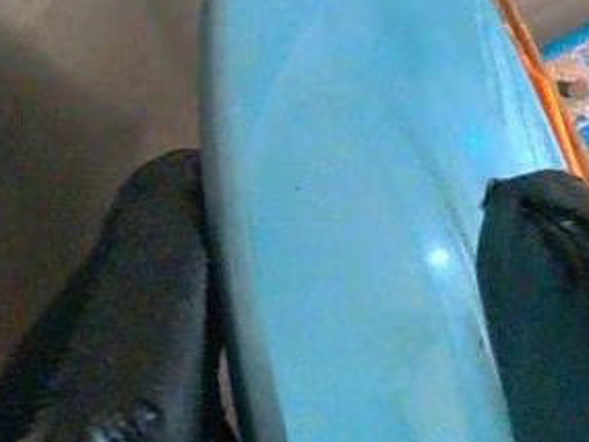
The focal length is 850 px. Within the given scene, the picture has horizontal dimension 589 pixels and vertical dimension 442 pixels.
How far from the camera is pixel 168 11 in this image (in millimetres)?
234

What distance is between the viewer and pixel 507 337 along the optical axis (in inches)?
3.68

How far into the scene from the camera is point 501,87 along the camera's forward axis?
231 millimetres

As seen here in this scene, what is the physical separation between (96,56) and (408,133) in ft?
0.342

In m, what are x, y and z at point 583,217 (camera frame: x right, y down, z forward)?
(0.029, 0.000, 0.086)

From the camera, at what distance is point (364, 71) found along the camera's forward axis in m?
0.179

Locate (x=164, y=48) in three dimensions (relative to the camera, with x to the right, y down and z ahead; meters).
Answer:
(-0.037, -0.050, 0.237)

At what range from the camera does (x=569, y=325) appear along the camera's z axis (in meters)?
0.076

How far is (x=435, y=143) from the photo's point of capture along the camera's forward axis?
19.6 centimetres

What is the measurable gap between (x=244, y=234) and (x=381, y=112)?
0.365ft

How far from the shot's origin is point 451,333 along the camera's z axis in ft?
0.563

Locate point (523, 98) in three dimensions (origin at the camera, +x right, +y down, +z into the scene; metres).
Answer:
(0.068, -0.036, 0.244)

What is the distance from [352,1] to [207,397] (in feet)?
0.410

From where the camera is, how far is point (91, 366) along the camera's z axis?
0.065 metres

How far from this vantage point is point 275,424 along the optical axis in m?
0.075
